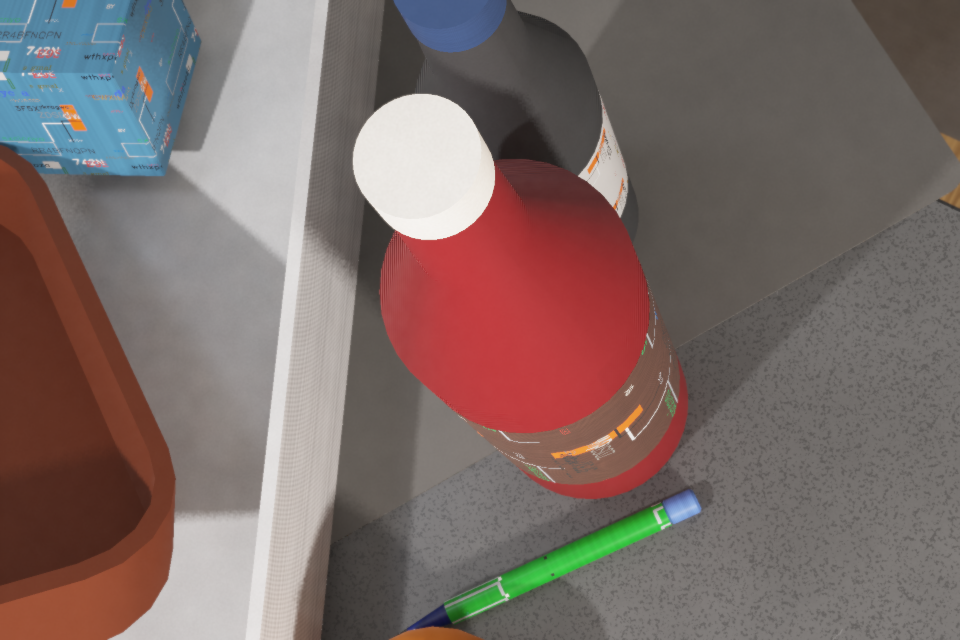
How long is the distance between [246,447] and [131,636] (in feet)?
0.287

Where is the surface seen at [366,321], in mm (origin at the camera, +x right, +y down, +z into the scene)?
(-46, 1, 711)

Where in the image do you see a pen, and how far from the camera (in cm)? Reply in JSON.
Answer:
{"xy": [562, 561], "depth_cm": 66.4}

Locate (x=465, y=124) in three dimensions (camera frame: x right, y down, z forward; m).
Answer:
(-0.003, -0.044, 0.398)

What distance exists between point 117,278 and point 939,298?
0.334m

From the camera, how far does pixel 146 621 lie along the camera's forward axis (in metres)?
0.696

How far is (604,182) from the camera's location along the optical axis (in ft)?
2.020

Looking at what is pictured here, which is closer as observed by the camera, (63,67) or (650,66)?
(63,67)

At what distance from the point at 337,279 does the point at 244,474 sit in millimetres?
88

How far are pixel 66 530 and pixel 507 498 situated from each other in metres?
0.169

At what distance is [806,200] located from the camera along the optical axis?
68.7cm

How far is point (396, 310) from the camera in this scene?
49.4cm

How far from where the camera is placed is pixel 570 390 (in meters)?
0.496

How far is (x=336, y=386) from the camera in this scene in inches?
27.28

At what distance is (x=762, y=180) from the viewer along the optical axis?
693 millimetres

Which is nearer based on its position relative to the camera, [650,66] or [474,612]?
[474,612]

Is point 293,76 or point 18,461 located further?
point 293,76

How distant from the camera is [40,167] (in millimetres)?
724
